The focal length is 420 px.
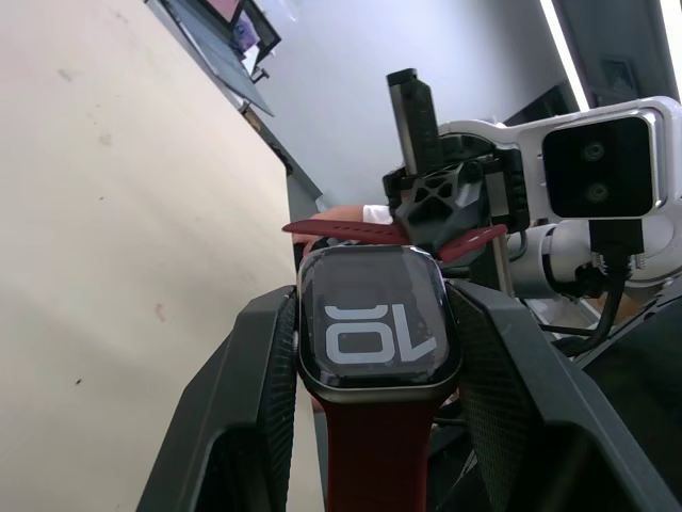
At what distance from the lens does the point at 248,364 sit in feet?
0.221

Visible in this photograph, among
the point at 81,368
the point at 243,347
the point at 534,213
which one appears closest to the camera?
the point at 243,347

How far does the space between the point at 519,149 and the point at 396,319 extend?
4.94 inches

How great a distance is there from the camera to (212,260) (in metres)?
0.257

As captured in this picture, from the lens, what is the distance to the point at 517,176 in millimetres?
175

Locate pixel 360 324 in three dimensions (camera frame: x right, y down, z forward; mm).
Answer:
(4, 14, 88)

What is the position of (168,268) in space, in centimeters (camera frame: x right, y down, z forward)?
(-8.7, 0.6, 21.2)

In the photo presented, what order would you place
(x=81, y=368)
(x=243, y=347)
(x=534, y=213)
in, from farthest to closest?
1. (x=534, y=213)
2. (x=81, y=368)
3. (x=243, y=347)

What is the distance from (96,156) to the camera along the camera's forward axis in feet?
0.706

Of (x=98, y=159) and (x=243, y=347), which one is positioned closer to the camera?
(x=243, y=347)

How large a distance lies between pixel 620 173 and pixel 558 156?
0.074ft

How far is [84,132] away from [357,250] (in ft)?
0.623

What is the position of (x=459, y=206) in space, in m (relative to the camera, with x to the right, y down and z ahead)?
(0.037, -0.015, 0.132)

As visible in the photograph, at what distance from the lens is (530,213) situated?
18.0 centimetres

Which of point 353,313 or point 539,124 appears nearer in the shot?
point 353,313

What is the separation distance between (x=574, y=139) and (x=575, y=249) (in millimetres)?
138

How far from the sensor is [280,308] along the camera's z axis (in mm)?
85

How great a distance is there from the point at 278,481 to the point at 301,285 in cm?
4.2

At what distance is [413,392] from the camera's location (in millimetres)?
79

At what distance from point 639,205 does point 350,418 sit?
137 millimetres

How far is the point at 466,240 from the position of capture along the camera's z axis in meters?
0.130

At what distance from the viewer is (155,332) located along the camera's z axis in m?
0.174

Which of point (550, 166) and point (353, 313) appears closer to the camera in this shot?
point (353, 313)
